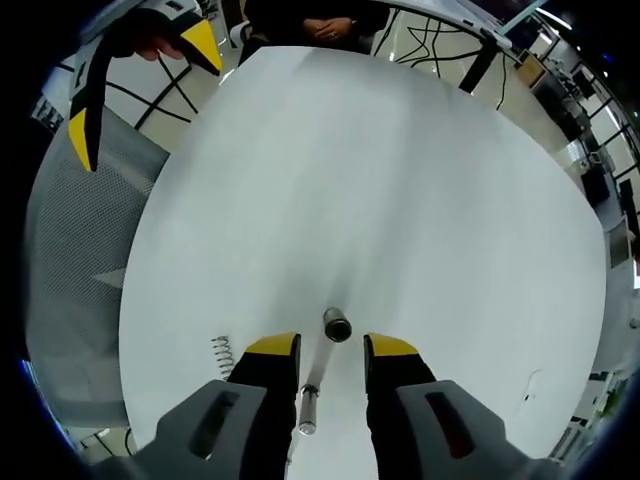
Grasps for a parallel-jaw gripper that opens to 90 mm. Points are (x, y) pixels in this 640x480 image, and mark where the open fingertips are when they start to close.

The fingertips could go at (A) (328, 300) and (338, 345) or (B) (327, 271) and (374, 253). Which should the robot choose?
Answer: A

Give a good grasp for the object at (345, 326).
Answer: [[310, 332], [359, 312]]

